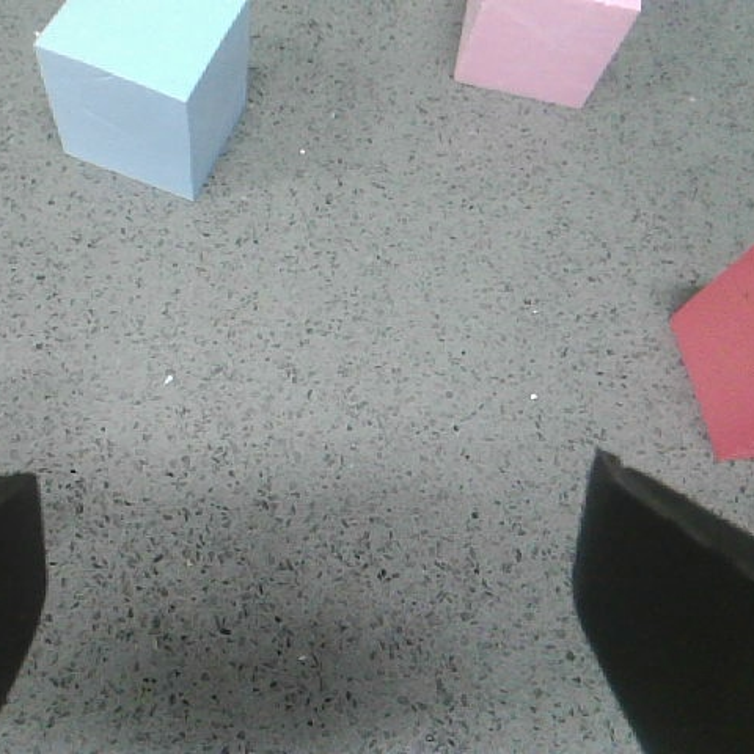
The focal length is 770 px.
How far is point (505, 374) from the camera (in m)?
0.307
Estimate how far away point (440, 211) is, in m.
0.337
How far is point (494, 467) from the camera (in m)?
0.290
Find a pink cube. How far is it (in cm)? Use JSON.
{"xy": [743, 330], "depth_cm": 27.9}
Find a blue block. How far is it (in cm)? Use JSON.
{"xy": [143, 74], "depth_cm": 27.6}
